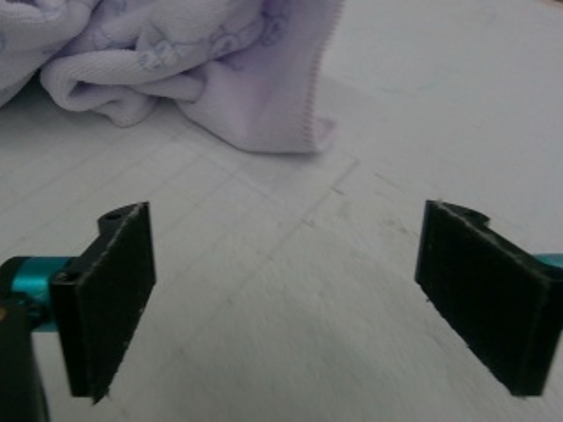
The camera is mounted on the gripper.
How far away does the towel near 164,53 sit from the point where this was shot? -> 15.9 centimetres
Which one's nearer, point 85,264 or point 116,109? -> point 85,264
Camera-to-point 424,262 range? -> 10.5 centimetres
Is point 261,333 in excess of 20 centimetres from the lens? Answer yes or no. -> no
